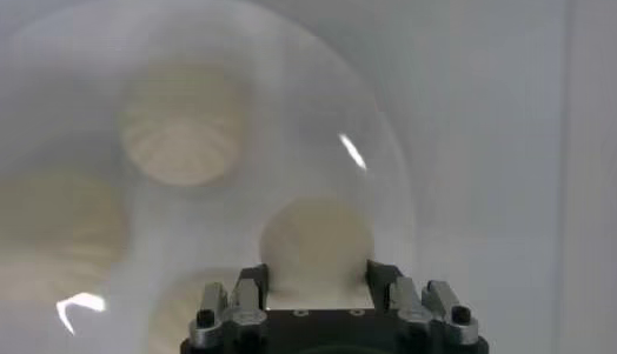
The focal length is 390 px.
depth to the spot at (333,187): 12 in
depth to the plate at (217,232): 11 in
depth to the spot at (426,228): 13 in
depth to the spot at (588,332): 15 in
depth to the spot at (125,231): 10 in
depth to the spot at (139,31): 10 in
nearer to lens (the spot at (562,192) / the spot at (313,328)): The spot at (313,328)
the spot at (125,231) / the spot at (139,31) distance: 5 in
